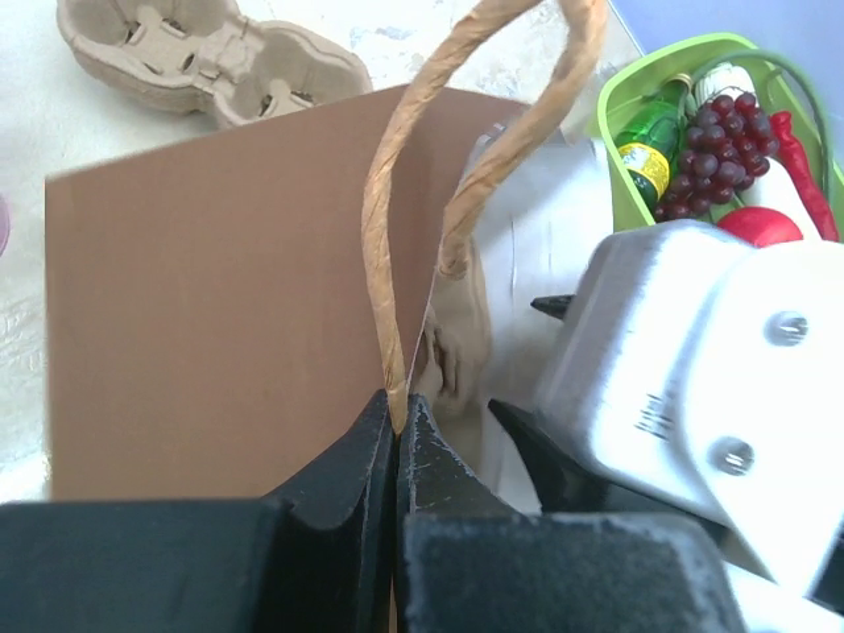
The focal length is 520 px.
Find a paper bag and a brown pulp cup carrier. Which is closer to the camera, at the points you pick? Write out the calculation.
Paper bag: at (212, 346), depth ≈ 20.2 cm
Brown pulp cup carrier: at (186, 56), depth ≈ 39.8 cm
Comparison: 20.2 < 39.8
Closer: paper bag
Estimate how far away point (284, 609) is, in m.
0.041
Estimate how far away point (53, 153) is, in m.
0.385
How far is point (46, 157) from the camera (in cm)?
38.3
